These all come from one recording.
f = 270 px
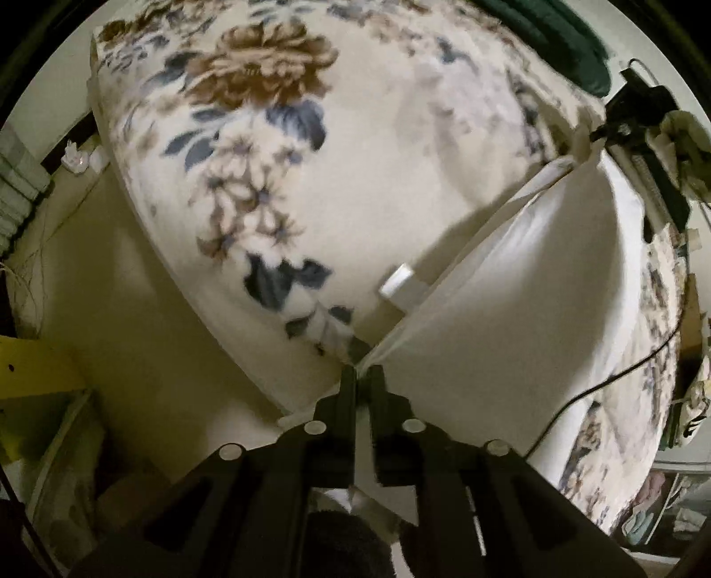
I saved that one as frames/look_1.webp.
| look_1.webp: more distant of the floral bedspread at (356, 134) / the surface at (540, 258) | the floral bedspread at (356, 134) |
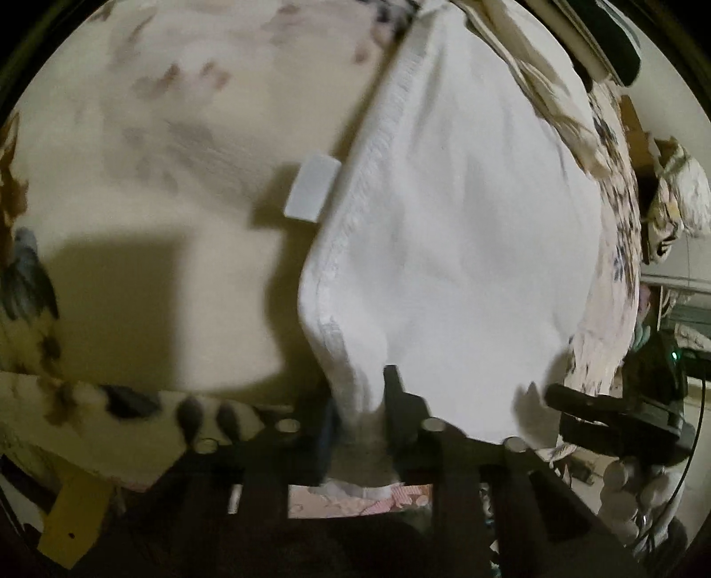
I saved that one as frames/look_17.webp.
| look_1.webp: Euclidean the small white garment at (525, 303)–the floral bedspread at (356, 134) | 17.1 cm |
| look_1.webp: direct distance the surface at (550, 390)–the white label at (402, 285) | 12.3 cm |
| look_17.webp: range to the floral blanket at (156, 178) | 6.4 cm |
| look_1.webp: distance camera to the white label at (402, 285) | 15.8 cm |
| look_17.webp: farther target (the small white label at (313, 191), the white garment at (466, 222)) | the white garment |
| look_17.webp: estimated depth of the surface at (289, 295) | 9.0 cm |
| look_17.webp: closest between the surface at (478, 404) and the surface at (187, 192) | the surface at (187, 192) |
